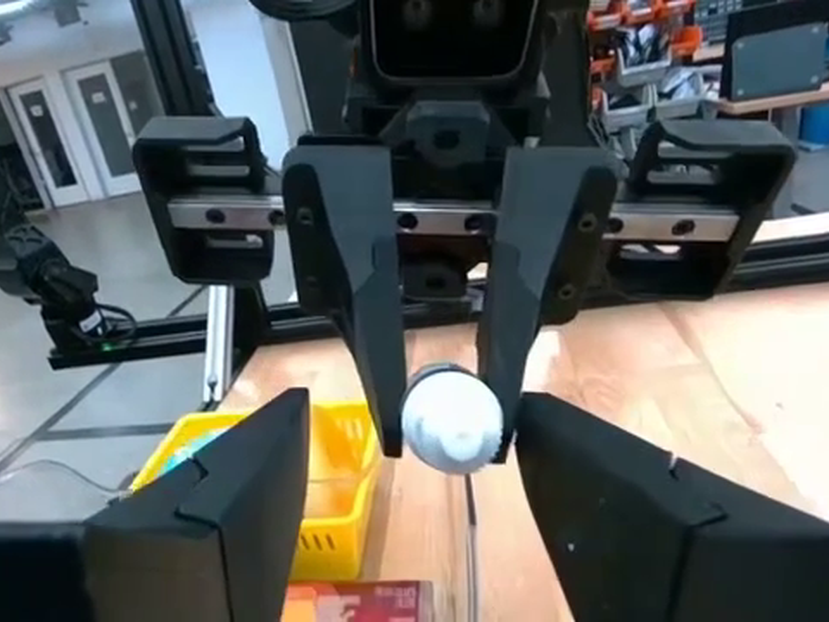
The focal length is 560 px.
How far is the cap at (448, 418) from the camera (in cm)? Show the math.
Physical size ≈ 1.7 cm
Edges: (401, 418), (503, 418)
Apparent size = 503 - 401 = 102 px
Distance = focal length × physical size / apparent size = 560 × 1.7 / 102 = 9.3 cm
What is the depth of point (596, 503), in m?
0.076
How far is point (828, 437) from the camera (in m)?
0.337
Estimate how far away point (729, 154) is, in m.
0.153
